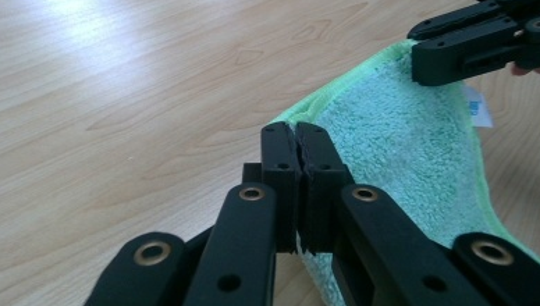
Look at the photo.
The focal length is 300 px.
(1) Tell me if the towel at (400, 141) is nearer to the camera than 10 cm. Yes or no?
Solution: No.
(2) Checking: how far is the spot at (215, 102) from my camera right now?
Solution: About 22.9 cm.
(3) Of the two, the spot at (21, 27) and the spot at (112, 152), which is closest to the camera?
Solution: The spot at (112, 152).
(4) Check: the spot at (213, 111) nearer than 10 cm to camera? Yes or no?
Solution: No.
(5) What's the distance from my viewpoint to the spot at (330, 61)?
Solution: About 27.7 cm.
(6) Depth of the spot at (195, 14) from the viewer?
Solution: About 29.1 cm.
